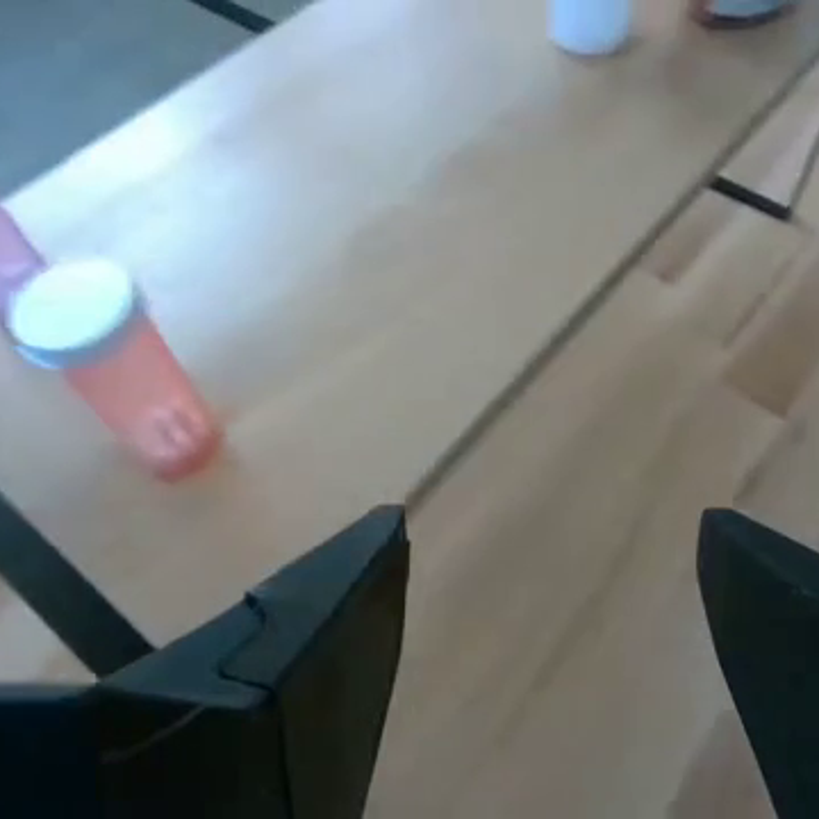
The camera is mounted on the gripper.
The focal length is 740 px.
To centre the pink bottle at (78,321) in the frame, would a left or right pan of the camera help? left
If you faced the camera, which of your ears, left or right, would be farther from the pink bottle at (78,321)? left
